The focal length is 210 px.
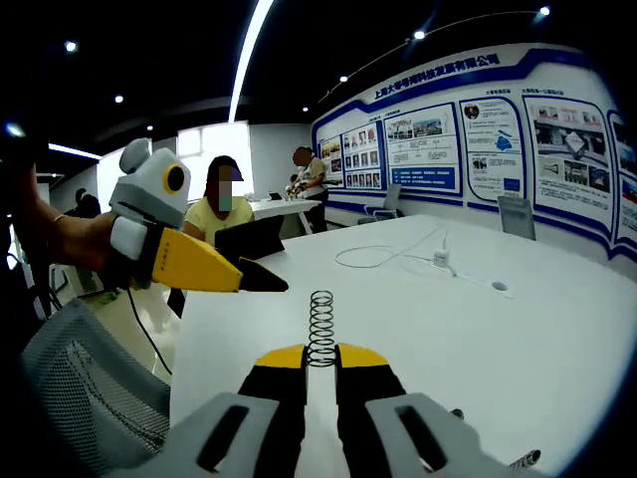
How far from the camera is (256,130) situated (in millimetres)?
4157

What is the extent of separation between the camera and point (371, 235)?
2.554 feet

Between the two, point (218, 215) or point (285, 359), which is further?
point (218, 215)

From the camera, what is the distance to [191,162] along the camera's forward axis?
367.0 cm

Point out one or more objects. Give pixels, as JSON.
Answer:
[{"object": "spring", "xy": [320, 323]}, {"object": "seated person", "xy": [230, 204]}]

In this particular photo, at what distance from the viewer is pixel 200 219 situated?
2.688 feet

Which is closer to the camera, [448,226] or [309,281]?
[309,281]

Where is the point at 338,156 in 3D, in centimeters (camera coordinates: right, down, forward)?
(32.3, -176.7, 384.3)

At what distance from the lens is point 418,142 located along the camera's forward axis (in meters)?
2.172

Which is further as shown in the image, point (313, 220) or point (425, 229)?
point (313, 220)

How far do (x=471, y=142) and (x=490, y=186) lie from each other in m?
0.491

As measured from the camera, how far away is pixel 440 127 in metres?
1.817

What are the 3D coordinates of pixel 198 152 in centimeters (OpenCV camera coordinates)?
(-272.3, -206.4, 368.3)

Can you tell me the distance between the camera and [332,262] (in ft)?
1.840

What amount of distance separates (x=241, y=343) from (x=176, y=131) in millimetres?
5131

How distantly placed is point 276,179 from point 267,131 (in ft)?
3.956

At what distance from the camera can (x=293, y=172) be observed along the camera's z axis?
4.770 metres

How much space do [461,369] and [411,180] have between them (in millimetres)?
2688
